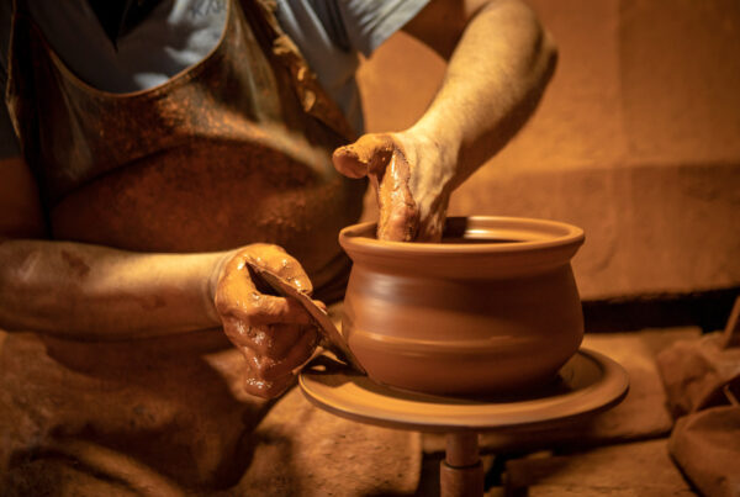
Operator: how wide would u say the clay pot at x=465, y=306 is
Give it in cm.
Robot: roughly 18.0 centimeters
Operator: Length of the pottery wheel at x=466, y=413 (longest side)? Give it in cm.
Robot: roughly 24.0 centimeters
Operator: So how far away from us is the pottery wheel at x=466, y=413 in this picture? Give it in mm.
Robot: roughly 844 millimeters
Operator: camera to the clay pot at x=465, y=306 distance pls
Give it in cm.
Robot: roughly 86.7 centimeters
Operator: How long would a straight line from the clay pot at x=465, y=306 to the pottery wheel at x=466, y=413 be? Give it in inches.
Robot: roughly 3.2 inches
